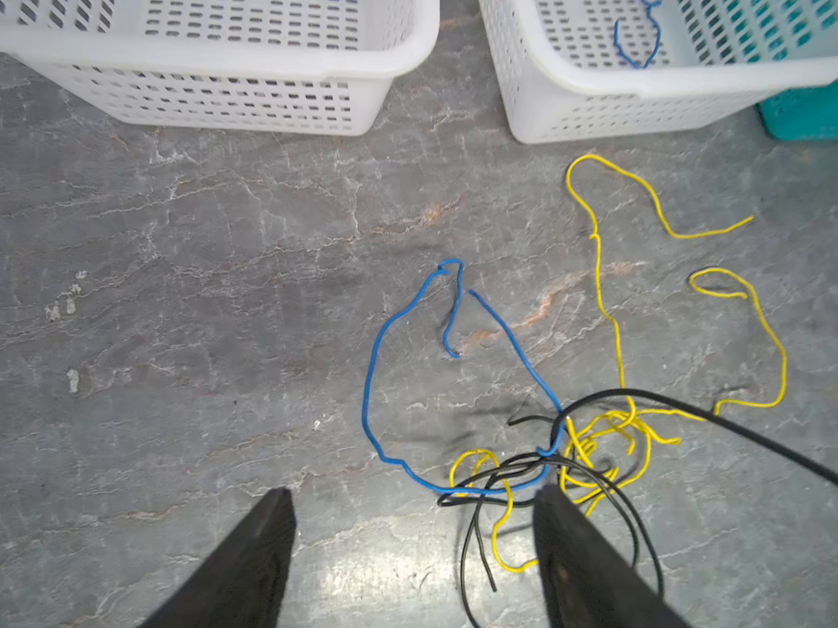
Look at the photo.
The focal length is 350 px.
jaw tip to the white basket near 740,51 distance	44 centimetres
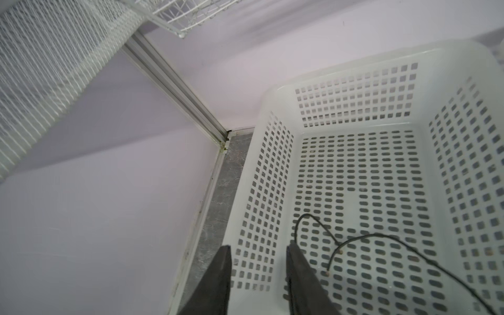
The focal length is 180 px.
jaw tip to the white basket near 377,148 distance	28 centimetres
